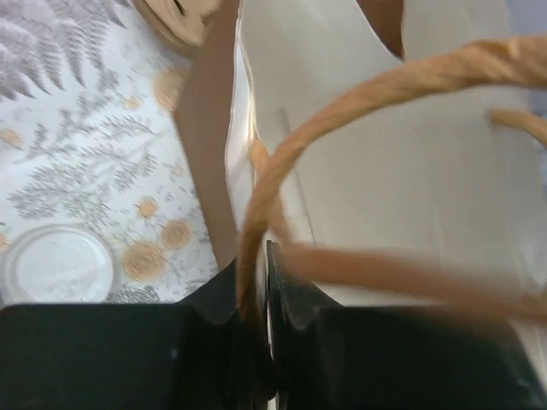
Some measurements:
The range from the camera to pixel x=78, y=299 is 321 millimetres.
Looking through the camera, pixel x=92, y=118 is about 309 millimetres away.
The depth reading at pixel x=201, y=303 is 78 millimetres.
